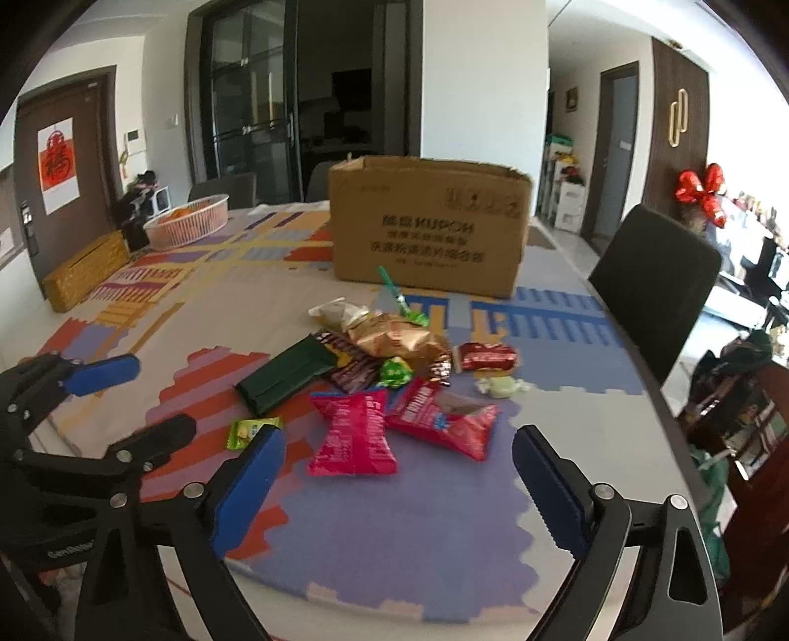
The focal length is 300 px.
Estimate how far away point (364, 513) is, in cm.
16.4
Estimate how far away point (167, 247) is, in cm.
56.3
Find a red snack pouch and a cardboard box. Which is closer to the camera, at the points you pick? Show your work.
Red snack pouch: at (434, 414), depth ≈ 20.9 cm
Cardboard box: at (448, 226), depth ≈ 31.5 cm
Comparison: 20.9 < 31.5
Closer: red snack pouch
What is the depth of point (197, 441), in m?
0.196
